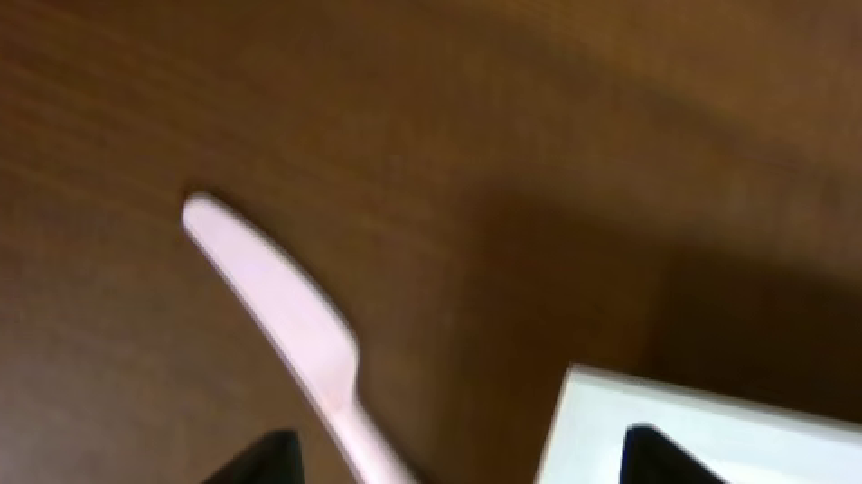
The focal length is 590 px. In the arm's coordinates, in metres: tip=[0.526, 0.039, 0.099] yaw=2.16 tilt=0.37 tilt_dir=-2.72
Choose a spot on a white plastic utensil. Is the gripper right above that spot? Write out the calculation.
White plastic utensil: pixel (306, 329)
Where the gripper would land: (445, 321)
Offset right in the picture: about -0.046 m
Offset up in the picture: about -0.003 m
Picture right, in the arm's axes = (cos(yaw), sin(yaw)) = (cos(2.16), sin(2.16)) = (-0.556, 0.831)
Picture up, in the arm's axes = (-sin(yaw), cos(yaw)) = (-0.831, -0.556)
Move = offset right * picture right + offset up * picture up = -0.046 * (-0.556, 0.831) + (-0.003) * (-0.831, -0.556) = (0.028, -0.037) m
Goal = tip + move = (0.526, 0.039) + (0.028, -0.037) = (0.554, 0.002) m
Distance to move = sqrt(0.028^2 + (-0.037)^2) = 0.046 m
Lined up (within 0.02 m)? 0.046 >= 0.02, so no
